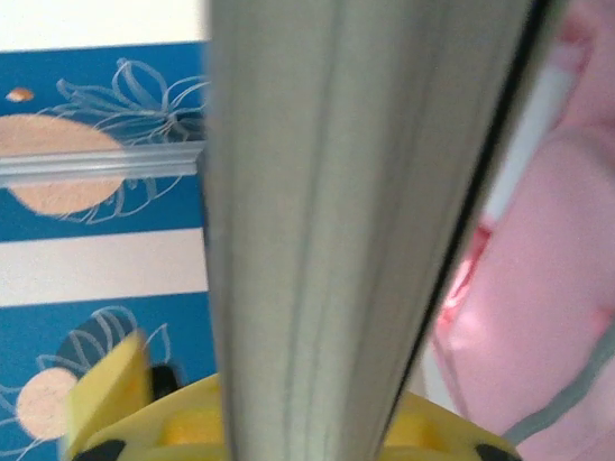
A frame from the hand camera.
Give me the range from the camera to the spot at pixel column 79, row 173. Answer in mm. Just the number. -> 741
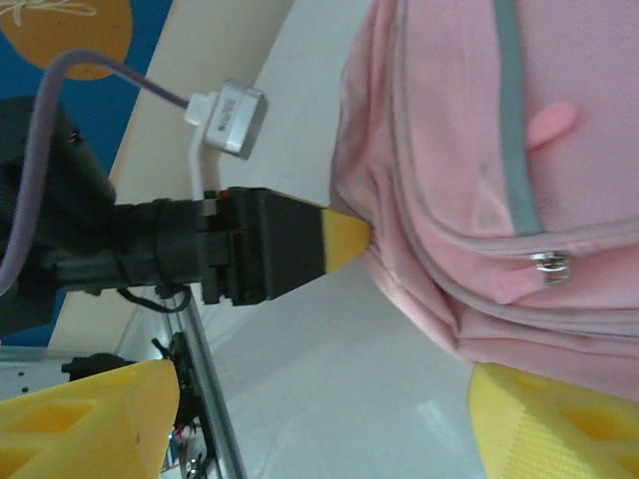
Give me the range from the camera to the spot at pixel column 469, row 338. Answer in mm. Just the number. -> 189
